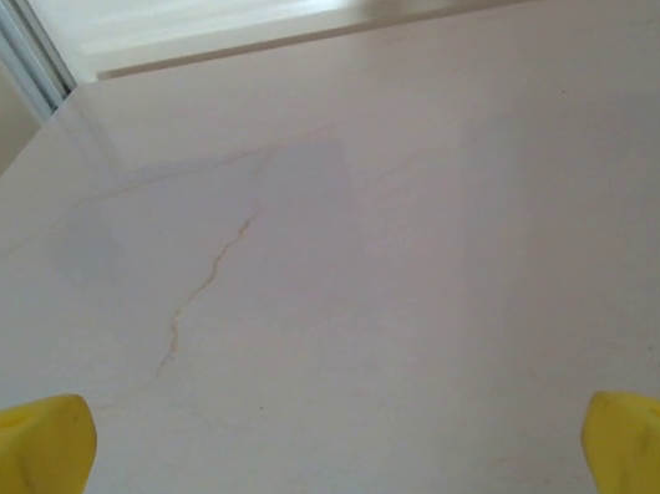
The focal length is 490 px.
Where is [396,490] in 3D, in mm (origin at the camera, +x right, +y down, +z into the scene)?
(21, 76, 154)

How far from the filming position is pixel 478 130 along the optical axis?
0.914ft

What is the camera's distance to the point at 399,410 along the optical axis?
0.565 feet

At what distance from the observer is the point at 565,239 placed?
8.26 inches

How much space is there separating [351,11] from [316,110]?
0.151 m

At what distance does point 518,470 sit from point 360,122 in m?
0.221

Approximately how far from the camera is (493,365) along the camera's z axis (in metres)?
0.176

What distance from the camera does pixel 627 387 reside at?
161 mm

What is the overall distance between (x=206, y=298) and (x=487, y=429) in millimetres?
134

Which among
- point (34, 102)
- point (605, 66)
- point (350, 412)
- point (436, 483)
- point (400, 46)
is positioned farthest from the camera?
point (34, 102)

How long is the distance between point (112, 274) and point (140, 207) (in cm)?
5.4

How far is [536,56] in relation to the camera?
1.065 ft

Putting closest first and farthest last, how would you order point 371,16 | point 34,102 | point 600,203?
point 600,203 < point 371,16 < point 34,102

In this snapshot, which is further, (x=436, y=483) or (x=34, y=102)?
(x=34, y=102)

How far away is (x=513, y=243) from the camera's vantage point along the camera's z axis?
0.214 metres

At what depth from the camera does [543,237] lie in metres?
0.213

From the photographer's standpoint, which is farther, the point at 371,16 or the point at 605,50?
the point at 371,16

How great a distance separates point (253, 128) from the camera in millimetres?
333

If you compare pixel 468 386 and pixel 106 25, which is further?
pixel 106 25

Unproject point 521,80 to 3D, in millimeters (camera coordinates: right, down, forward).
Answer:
(121, -106, 307)

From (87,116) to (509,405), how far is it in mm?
391

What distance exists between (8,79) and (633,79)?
0.500m

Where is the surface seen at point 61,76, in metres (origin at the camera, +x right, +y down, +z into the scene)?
(-0.267, -0.169, 0.478)
